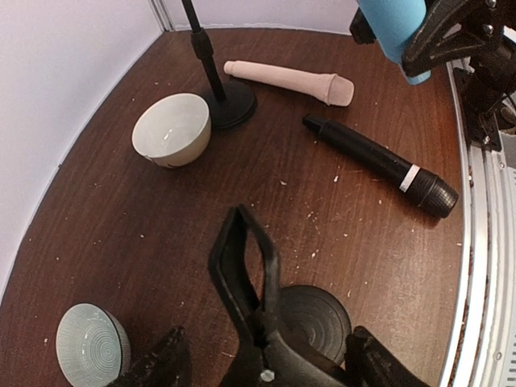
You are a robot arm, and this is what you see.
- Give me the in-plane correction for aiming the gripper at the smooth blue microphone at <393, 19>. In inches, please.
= right: 2.3, up: 4.9
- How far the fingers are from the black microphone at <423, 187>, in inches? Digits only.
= 10.7
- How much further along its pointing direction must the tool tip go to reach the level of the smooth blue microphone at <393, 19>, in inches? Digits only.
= 2.4
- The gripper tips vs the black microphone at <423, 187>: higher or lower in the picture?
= lower
